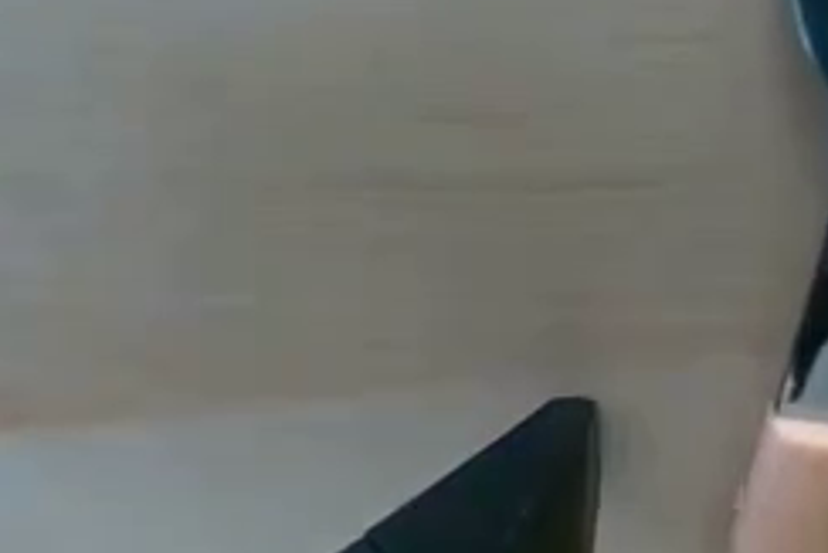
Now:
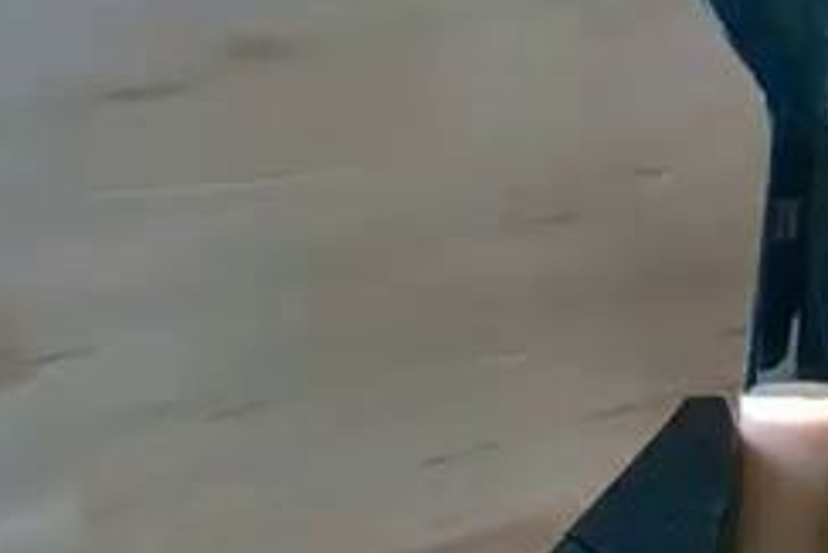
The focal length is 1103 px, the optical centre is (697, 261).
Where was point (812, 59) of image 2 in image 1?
moved
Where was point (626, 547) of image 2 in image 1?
on the gripper
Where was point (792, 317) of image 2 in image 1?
moved
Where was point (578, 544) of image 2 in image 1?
on the gripper
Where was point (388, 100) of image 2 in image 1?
out of view
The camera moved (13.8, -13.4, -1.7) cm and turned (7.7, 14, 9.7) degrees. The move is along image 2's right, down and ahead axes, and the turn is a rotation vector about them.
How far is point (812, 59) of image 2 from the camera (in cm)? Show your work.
Match in image 1: it moved, so can't triangulate
Depth ≈ 9.3 cm
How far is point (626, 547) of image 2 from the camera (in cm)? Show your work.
Match in image 1: it moves with the camera, so can't triangulate
Depth ≈ 7.3 cm
